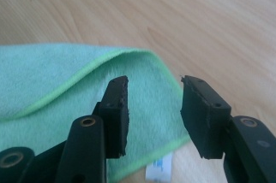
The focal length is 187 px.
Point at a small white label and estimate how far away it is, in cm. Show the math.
Position in the image: (159, 170)
Endpoints: (146, 166), (170, 167)
Apparent size = sqrt((170 - 146)^2 + (167 - 166)^2) = 24 px
Real size: about 2.0 cm
Distance = focal length * real size / apparent size = 187 * 2.0 / 24 = 15.6 cm
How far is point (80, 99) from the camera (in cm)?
17.2
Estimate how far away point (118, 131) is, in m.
0.073
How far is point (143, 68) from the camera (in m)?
0.188
